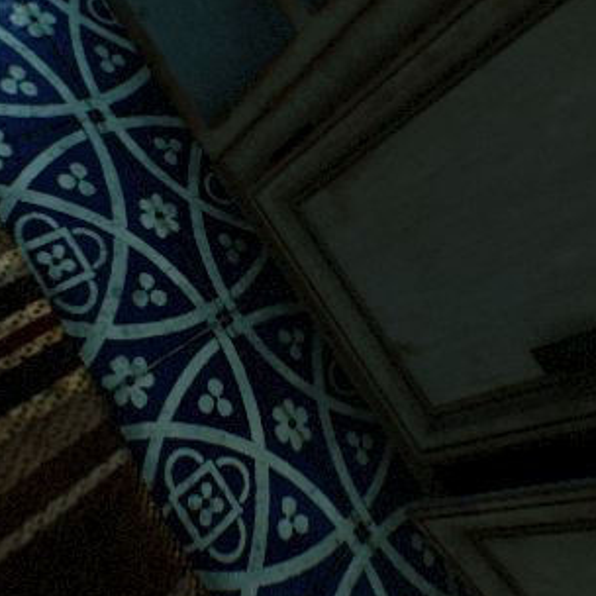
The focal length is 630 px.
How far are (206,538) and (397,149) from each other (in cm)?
64

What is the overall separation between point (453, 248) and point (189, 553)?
589 millimetres

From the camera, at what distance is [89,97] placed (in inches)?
43.8

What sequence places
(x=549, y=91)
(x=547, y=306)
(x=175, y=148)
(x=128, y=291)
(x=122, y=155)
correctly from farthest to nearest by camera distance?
(x=175, y=148)
(x=122, y=155)
(x=128, y=291)
(x=547, y=306)
(x=549, y=91)

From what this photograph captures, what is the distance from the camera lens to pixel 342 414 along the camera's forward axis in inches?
47.9

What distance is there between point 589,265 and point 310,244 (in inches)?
17.0

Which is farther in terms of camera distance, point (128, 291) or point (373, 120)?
point (128, 291)

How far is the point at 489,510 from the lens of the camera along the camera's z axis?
964mm

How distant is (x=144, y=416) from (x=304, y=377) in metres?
0.34

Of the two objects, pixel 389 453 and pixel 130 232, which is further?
pixel 389 453

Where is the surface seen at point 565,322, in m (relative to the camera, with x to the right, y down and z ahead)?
(0.35, 0.03, 0.88)

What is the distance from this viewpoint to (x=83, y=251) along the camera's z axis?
3.28 ft

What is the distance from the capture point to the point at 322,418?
1186 mm

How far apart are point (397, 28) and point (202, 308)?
56 cm

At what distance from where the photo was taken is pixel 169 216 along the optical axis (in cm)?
113

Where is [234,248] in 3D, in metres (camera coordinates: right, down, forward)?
(-0.13, -0.10, 1.20)

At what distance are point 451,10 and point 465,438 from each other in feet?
2.11

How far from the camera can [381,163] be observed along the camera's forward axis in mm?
932

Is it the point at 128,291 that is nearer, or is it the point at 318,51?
the point at 318,51

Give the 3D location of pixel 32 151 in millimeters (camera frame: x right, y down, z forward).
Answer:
(-450, -248, 1003)

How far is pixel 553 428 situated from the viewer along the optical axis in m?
0.94

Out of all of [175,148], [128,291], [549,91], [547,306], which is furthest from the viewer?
[175,148]

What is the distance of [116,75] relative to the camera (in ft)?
3.84
